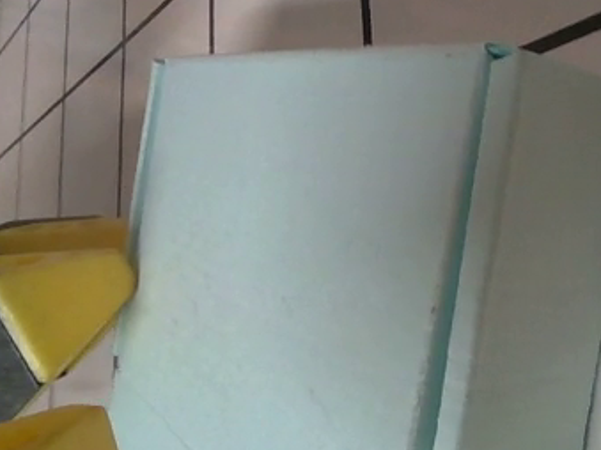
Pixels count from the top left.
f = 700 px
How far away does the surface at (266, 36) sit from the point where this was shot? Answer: 26 centimeters.
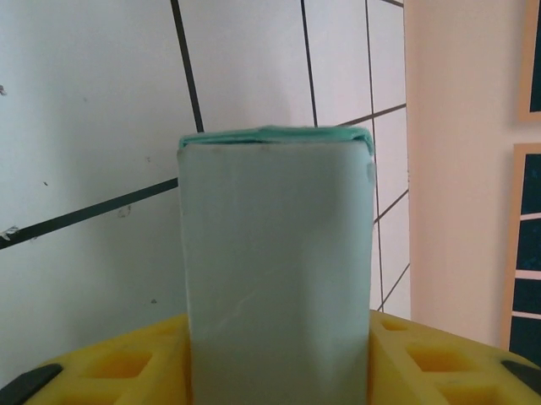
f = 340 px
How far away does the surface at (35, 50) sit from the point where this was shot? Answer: 10 centimeters.
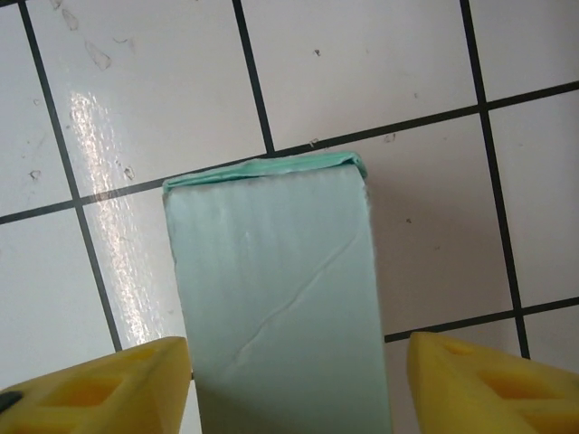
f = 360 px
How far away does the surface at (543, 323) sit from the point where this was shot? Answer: 17 centimeters.
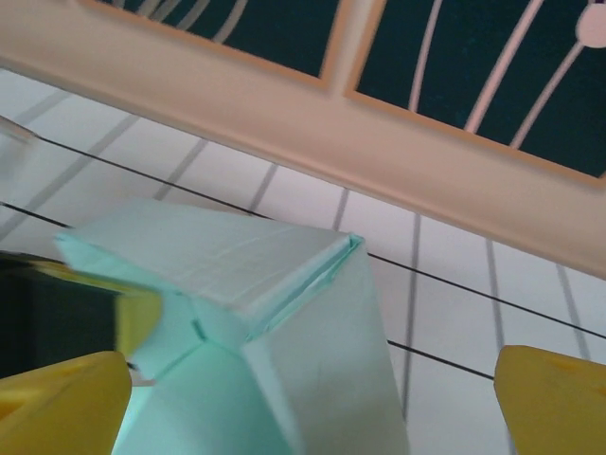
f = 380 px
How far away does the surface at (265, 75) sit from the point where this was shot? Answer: 46 centimeters.
